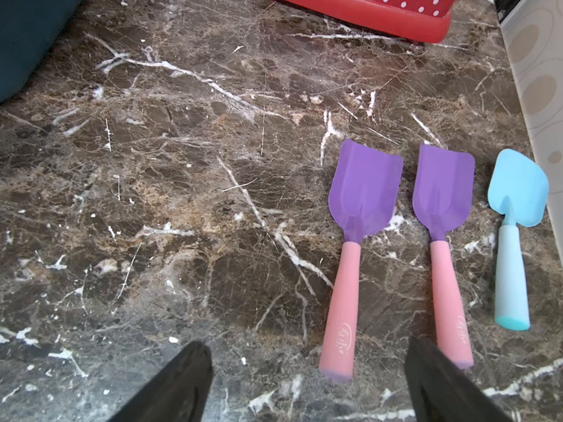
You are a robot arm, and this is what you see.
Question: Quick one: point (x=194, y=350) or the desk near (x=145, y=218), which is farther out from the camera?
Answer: the desk near (x=145, y=218)

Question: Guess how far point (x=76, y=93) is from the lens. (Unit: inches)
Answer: approx. 10.6 in

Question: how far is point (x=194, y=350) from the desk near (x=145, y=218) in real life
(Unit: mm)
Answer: approx. 177 mm

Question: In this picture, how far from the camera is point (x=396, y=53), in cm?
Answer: approx. 33.5 cm

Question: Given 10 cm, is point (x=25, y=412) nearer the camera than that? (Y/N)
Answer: N

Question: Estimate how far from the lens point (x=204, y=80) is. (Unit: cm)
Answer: approx. 29.0 cm

